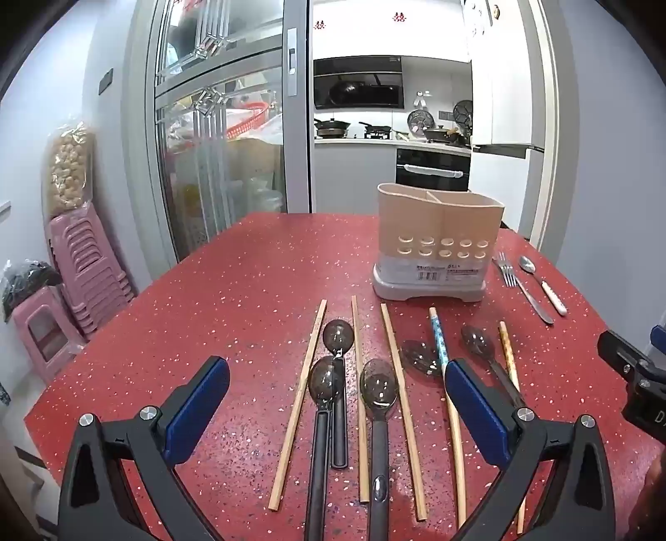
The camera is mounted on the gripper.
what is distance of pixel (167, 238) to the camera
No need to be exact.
40 in
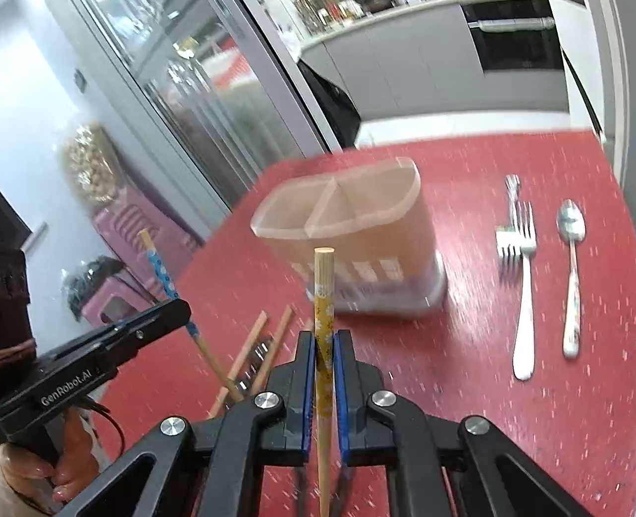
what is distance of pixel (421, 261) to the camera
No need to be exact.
10 in
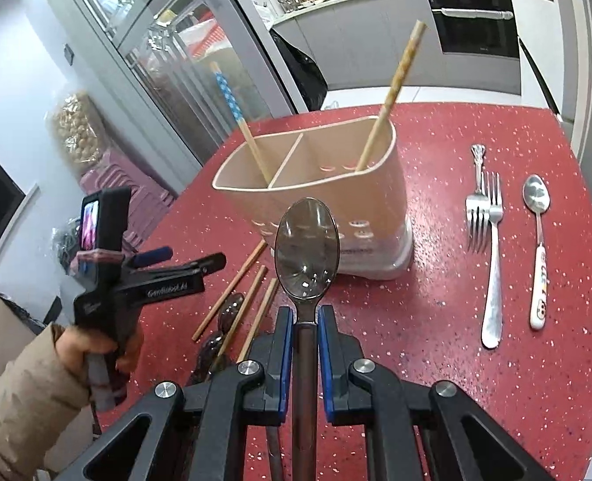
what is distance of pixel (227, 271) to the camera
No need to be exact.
14 in
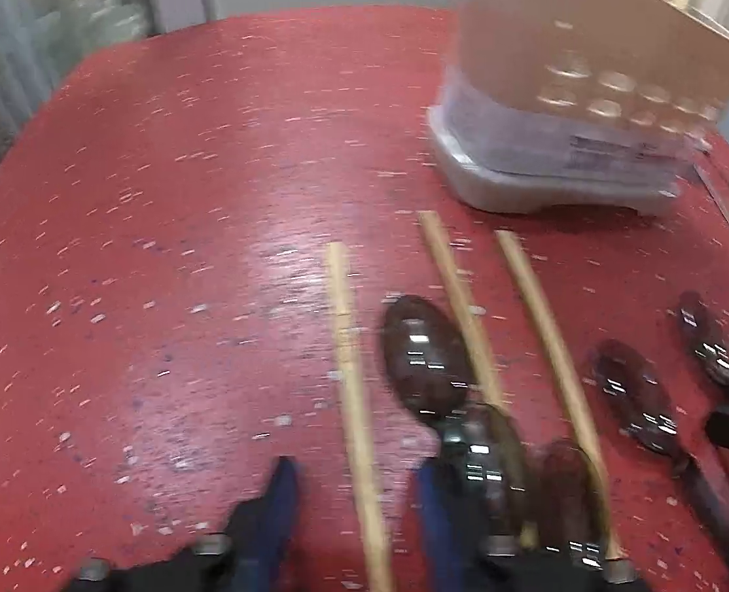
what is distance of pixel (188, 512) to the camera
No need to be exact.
6 in
